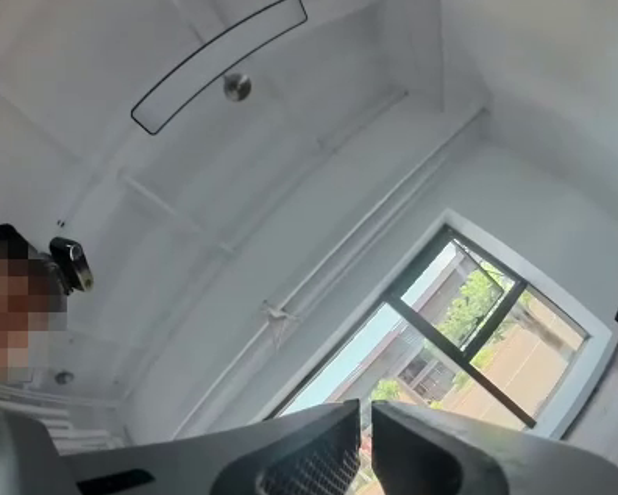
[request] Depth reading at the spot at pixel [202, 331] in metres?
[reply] 1.98 m
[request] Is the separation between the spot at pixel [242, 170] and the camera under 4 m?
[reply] yes
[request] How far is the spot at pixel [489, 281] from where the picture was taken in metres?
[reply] 1.73 m
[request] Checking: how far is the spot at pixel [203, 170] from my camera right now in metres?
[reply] 1.88 m
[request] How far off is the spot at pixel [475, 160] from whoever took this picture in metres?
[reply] 1.76 m
